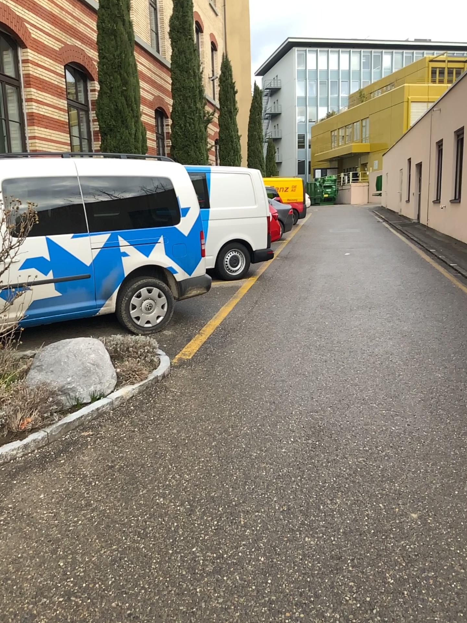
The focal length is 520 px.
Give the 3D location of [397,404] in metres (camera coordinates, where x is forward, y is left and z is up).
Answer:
(3.74, -1.18, -0.67)

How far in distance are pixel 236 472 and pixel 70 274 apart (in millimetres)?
2813

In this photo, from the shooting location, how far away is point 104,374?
3735mm

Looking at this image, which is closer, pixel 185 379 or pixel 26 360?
pixel 26 360

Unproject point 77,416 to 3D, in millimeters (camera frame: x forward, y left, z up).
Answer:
(3504, 1049, -706)

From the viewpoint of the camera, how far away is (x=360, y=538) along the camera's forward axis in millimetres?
2341

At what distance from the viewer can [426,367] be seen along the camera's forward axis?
4435 millimetres

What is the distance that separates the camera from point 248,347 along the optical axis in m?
4.96

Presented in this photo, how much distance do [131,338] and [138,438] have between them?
1566 millimetres

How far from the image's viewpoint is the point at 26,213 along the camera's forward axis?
3593mm

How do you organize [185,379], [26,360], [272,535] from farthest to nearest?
1. [185,379]
2. [26,360]
3. [272,535]

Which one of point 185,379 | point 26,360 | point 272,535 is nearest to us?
point 272,535

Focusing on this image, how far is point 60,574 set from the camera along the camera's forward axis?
2.14 meters

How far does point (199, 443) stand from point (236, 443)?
0.23m

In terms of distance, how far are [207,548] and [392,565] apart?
0.79m

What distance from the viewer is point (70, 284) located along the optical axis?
16.3 ft

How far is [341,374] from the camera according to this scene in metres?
4.29

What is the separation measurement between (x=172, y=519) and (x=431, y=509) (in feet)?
4.11

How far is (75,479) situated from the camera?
283 centimetres

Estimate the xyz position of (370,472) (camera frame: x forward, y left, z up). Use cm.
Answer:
(286, -75, -88)

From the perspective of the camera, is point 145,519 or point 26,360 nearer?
point 145,519

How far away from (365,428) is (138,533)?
5.40 ft
